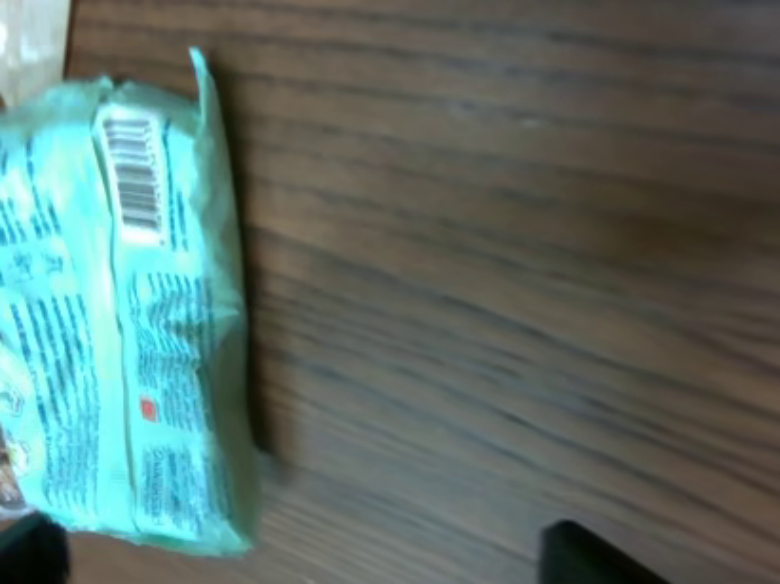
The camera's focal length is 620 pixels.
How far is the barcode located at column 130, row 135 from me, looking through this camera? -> Looks like 5.1 inches.
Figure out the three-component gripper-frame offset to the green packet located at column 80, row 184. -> You'd move 2.1 inches left, 1.7 inches up and 2.5 inches forward.
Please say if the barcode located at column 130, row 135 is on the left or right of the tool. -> My answer: left.
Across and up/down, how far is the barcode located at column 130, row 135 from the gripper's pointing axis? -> The sideways and vertical offset from the gripper's axis to the barcode located at column 130, row 135 is 1.6 inches left and 2.1 inches up.
